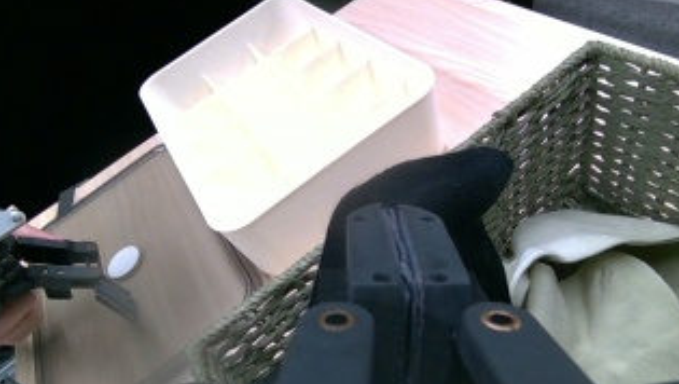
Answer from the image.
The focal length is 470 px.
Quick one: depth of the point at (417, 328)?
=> Looks like 8.1 centimeters.
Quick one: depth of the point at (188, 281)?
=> Looks like 40.4 centimeters.
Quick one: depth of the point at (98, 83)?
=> Looks like 125.0 centimeters.
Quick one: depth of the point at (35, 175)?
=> Looks like 128.2 centimeters.
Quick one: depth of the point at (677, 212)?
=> Looks like 26.1 centimeters.
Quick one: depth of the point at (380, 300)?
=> Looks like 8.1 centimeters.
